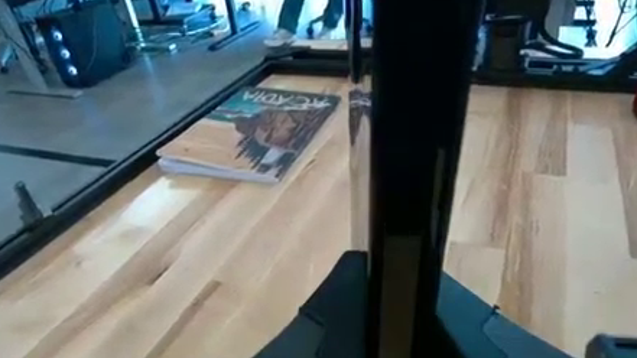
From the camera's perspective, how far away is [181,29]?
4.72m

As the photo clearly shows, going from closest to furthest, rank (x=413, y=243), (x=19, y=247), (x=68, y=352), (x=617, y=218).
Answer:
(x=413, y=243)
(x=68, y=352)
(x=617, y=218)
(x=19, y=247)

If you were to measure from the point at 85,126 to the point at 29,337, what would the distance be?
120.13 inches

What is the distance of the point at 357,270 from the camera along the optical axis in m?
0.09

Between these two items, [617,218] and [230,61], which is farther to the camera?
[230,61]

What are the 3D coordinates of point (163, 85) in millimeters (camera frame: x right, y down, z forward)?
(-1144, -689, 3570)

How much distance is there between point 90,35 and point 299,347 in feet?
13.95

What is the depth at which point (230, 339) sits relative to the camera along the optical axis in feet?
1.09

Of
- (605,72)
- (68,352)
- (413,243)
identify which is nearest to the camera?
(413,243)

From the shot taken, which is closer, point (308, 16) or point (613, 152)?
point (613, 152)

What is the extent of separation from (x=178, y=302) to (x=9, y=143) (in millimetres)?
3221

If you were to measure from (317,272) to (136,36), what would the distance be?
449.1 centimetres

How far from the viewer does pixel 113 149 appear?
108.67 inches

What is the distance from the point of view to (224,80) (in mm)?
3533

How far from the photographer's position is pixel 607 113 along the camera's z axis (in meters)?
0.55

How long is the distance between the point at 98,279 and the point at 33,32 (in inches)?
156.66

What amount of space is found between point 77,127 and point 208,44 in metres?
1.64

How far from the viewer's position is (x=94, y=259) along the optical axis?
0.43 m

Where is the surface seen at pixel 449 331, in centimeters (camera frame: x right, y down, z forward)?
(1.9, 2.2, 6.6)

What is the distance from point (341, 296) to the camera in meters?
0.08

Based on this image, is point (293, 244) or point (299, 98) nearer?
point (293, 244)

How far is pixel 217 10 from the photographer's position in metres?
4.94

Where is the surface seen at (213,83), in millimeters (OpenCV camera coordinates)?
(-766, -699, 3501)
